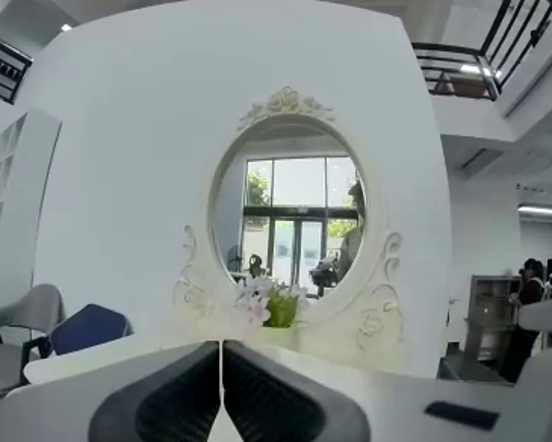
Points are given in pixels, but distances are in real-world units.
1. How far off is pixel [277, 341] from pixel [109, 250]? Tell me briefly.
Straight line: 764 millimeters.
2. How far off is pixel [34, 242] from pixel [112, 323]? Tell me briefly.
Straight line: 926 millimeters.
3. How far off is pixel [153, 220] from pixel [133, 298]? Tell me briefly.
Straight line: 312 millimeters.
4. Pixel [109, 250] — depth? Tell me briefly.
Somewhere near 772 millimeters.
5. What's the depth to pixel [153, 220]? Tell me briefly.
Roughly 747 millimeters.
